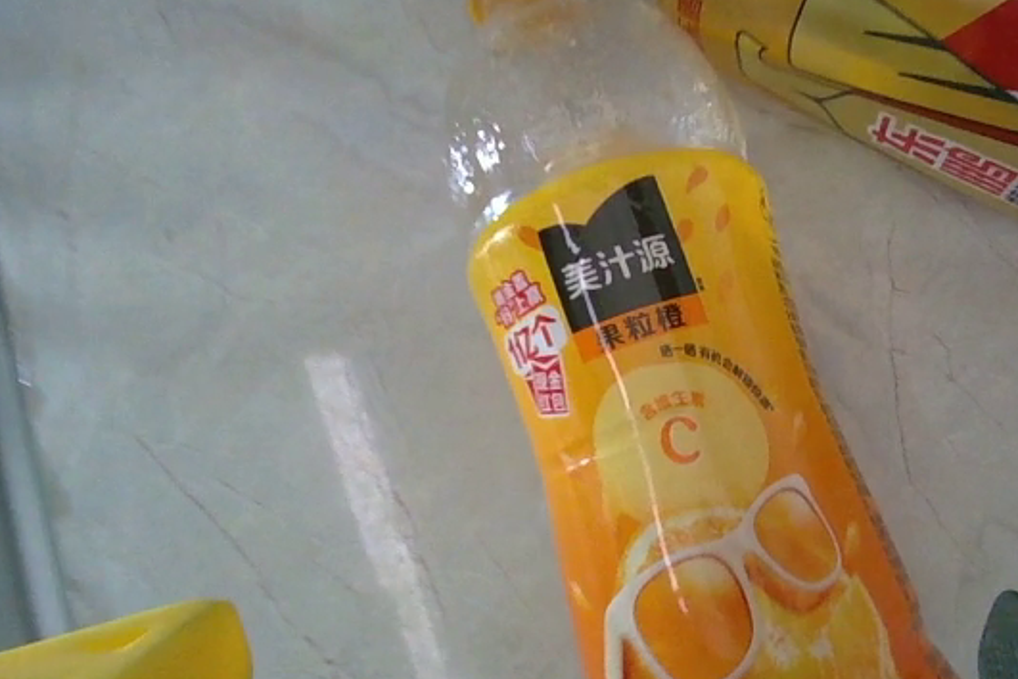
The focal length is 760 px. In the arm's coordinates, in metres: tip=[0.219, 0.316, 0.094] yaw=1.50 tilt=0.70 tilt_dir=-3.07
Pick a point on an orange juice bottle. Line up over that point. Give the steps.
Orange juice bottle: at (670, 524)
Spot straight below the gripper: (632, 618)
Error right in the picture ≈ 0.006 m
Error up in the picture ≈ 0.013 m
Picture right, in the arm's axes = (cos(yaw), sin(yaw)) = (cos(1.50), sin(1.50)) = (0.071, 0.997)
Picture up, in the arm's axes = (-sin(yaw), cos(yaw)) = (-0.997, 0.071)
Move = error right · picture right + error up · picture up = 0.006 · (0.071, 0.997) + 0.013 · (-0.997, 0.071) = (-0.013, 0.007) m
New position = tip + move = (0.219, 0.316) + (-0.013, 0.007) = (0.206, 0.323) m
Length of the move = √((-0.013)² + 0.007²) = 0.015 m
Lined up already (within 0.02 m)? 0.015 < 0.02, so yes
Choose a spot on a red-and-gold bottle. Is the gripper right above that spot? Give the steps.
Red-and-gold bottle: at (957, 45)
Spot straight below the gripper: (632, 618)
Error right in the picture ≈ 0.058 m
Error up in the picture ≈ 0.094 m
Picture right, in the arm's axes = (cos(yaw), sin(yaw)) = (cos(1.50), sin(1.50)) = (0.071, 0.997)
Picture up, in the arm's axes = (-sin(yaw), cos(yaw)) = (-0.997, 0.071)
Move = error right · picture right + error up · picture up = 0.058 · (0.071, 0.997) + 0.094 · (-0.997, 0.071) = (-0.090, 0.065) m
New position = tip + move = (0.219, 0.316) + (-0.090, 0.065) = (0.129, 0.381) m
Length of the move = √((-0.090)² + 0.065²) = 0.111 m
Lined up (within 0.02 m)? 0.111 ≥ 0.02, so no
